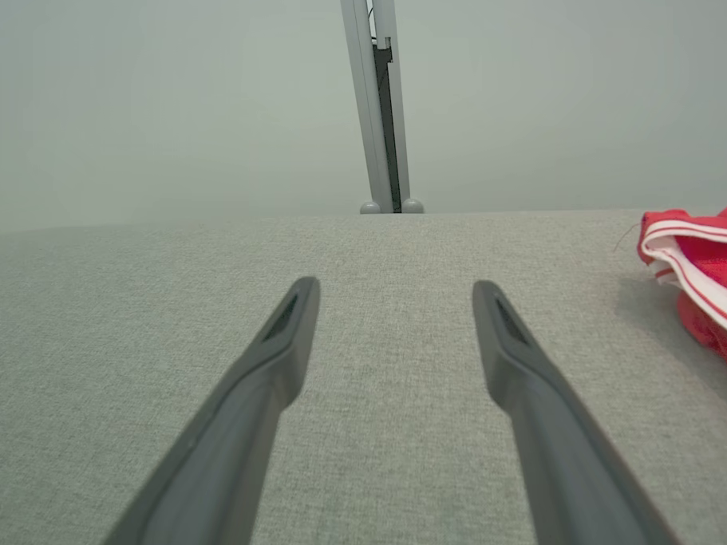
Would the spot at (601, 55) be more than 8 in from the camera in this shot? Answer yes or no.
yes
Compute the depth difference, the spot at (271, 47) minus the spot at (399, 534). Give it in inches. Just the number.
17.8
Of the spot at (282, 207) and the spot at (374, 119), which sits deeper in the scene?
spot at (282, 207)
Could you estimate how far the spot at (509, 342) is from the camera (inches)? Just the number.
3.2
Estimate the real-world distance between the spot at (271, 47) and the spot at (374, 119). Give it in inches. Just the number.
7.3
